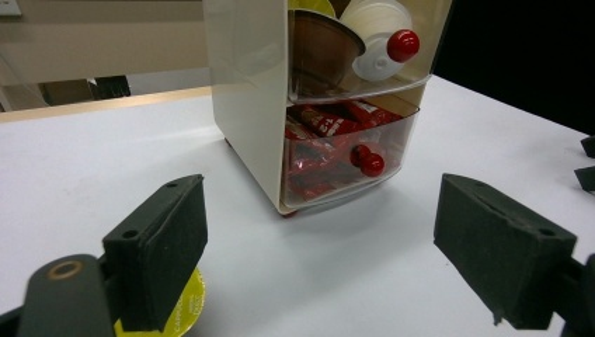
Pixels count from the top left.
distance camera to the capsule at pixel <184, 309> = 15.2 centimeters
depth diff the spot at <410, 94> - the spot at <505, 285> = 17.0 centimeters
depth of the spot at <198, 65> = 159.2 centimeters
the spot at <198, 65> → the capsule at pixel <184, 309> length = 163.2 centimeters
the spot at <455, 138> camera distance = 38.1 centimeters
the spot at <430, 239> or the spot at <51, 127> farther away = The spot at <51, 127>
